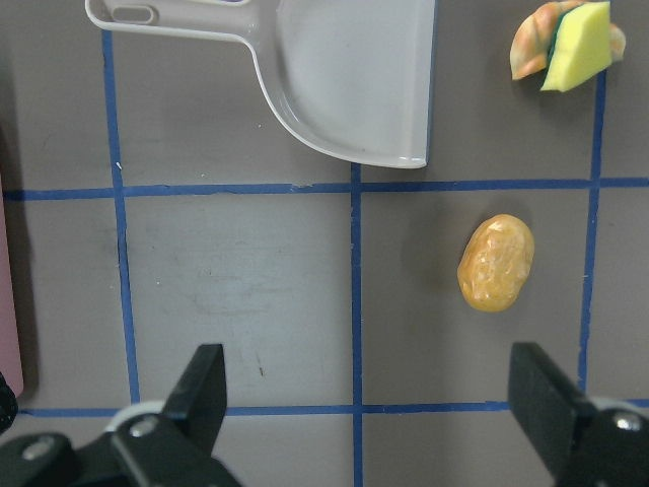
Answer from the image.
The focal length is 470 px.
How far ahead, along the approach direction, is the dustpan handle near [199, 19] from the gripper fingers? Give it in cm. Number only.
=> 28.4
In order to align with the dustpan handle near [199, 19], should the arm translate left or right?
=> left
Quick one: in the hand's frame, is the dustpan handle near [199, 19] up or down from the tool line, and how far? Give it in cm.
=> 17.3 up
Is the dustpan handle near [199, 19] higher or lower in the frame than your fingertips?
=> higher
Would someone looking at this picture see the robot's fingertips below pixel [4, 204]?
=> yes
